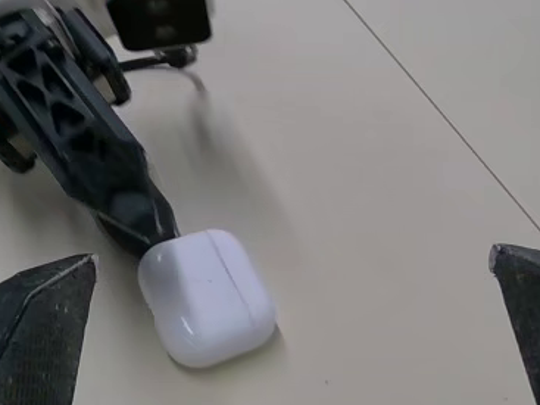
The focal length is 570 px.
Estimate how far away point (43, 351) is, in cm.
7.8
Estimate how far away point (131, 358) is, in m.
0.215
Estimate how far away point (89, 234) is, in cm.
25.3
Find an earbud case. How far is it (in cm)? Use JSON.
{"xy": [208, 296], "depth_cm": 22.8}
